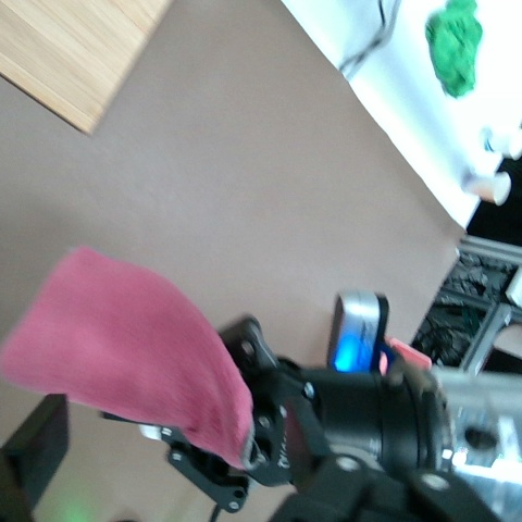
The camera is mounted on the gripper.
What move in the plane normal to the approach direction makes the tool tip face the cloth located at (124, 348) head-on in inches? left 1.0 / up 0.8
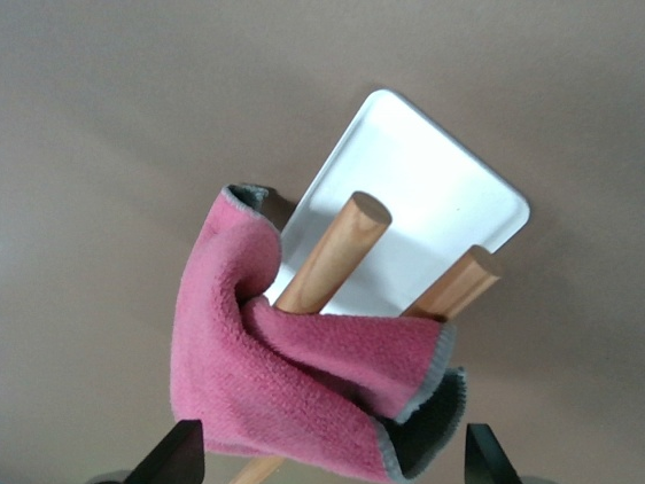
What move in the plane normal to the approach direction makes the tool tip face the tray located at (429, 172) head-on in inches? right 1.8 / up 4.5
